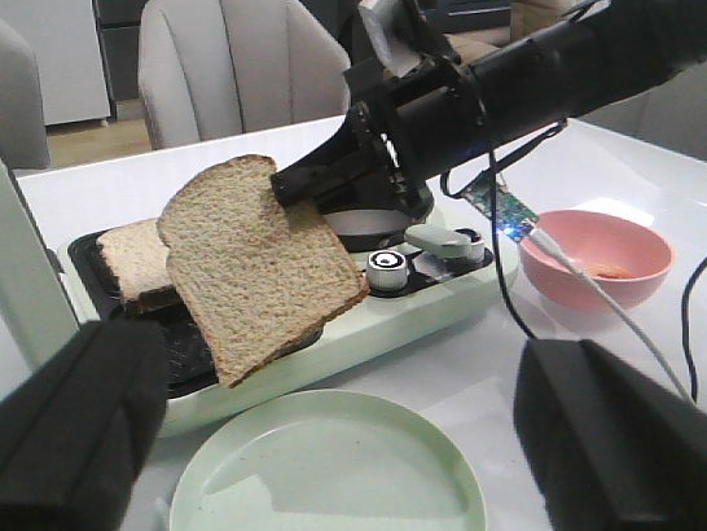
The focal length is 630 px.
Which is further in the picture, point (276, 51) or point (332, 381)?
point (276, 51)

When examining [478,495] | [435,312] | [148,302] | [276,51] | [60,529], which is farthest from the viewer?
[276,51]

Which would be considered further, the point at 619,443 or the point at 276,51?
the point at 276,51

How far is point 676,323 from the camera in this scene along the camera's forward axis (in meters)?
0.575

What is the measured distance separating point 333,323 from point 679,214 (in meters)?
0.504

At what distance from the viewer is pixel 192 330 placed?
46.8 cm

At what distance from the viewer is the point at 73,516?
0.237 ft

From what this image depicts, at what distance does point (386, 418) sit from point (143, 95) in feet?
3.299

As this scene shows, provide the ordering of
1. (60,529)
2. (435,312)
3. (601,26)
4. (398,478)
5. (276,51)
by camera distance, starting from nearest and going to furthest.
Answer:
(60,529) → (601,26) → (398,478) → (435,312) → (276,51)

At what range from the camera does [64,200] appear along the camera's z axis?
770 mm

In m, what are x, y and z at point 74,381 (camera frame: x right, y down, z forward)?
(-0.038, 0.016, 0.089)

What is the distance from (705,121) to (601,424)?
107.8 centimetres

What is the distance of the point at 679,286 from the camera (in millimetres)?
627

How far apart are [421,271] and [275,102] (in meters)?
1.027

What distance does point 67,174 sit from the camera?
834 mm

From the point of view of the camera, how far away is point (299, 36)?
140.0cm

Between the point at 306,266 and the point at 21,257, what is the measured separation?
0.501 feet

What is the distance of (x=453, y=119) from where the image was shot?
0.364 meters

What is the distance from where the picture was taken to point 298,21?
139.4 cm

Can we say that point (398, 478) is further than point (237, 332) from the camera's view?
Yes

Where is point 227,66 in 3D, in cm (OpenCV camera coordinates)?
(-28.3, -44.6, 139.9)

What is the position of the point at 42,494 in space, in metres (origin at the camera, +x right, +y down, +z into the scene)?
(-0.033, 0.024, 0.070)

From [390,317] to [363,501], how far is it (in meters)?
0.131
